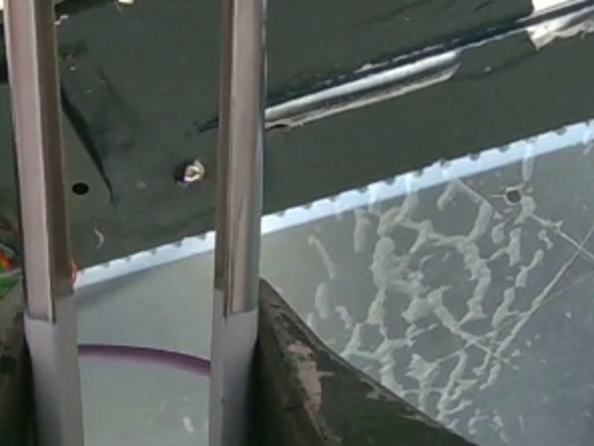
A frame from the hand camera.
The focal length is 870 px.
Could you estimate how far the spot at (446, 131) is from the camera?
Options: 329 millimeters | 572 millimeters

329 millimeters

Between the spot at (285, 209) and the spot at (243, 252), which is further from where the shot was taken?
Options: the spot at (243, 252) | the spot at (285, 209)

the spot at (285, 209)

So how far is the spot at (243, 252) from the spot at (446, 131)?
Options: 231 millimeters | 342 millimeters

231 millimeters

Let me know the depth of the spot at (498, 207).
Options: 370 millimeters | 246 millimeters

370 millimeters

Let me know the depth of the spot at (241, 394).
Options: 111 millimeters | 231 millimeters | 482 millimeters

111 millimeters

